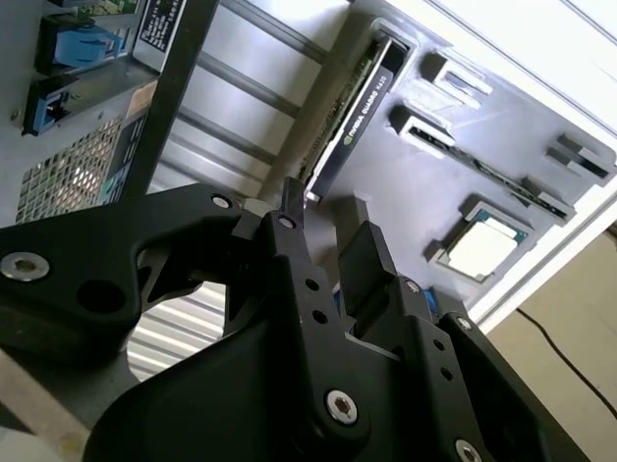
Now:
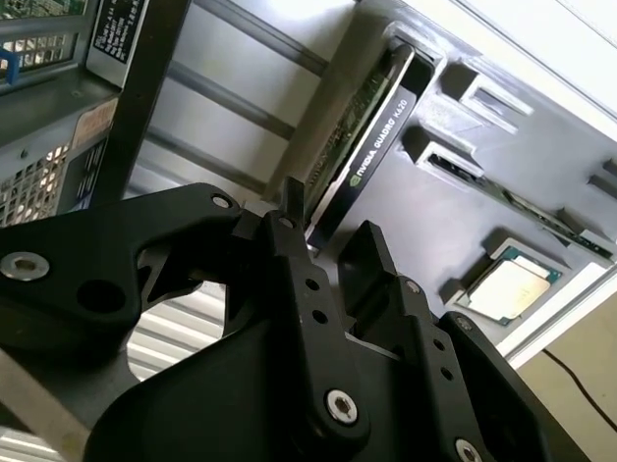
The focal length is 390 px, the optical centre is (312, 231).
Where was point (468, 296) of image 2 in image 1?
[447, 255]
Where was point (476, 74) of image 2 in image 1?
[445, 60]
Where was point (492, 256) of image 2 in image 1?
[467, 218]
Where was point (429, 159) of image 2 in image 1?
[410, 131]
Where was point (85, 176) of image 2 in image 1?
[129, 145]
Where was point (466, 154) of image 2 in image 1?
[442, 128]
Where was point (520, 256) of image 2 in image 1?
[490, 218]
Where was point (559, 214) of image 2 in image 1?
[523, 182]
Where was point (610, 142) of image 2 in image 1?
[562, 119]
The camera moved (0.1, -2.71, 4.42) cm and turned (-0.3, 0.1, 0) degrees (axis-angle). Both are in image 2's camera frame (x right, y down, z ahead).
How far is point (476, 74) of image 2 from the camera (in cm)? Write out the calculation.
Match in image 1: (445, 60)
Lens distortion: small
With the camera's turn undone = (445, 60) rotated by (0.3, -0.1, 0) degrees = (445, 58)
Parallax in x = 445 - 476 = -31 px
Pixels from centre = 445 - 312 = 133 px
Depth = (focal length × move right - pixels from centre × move ahead) / parallax = (390 × 0.1 - 133 × 4.42) / (-31) = (39 - 587.86) / (-31) = -548.86 / (-31) = 17.7 cm
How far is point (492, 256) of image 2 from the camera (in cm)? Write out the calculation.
Match in image 1: (467, 218)
Lens distortion: small
With the camera's turn undone = (467, 218) rotated by (0.3, -0.1, 0) degrees = (466, 216)
Parallax in y = 216 - 256 = -40 px
Pixels from centre = 216 - 231 = -15 px
Depth = (focal length × move down - pixels from centre × move ahead) / parallax = (390 × (-2.71) - (-15) × 4.42) / (-40) = (-1056.9 - (-66.3)) / (-40) = -990.6 / (-40) = 24.8 cm
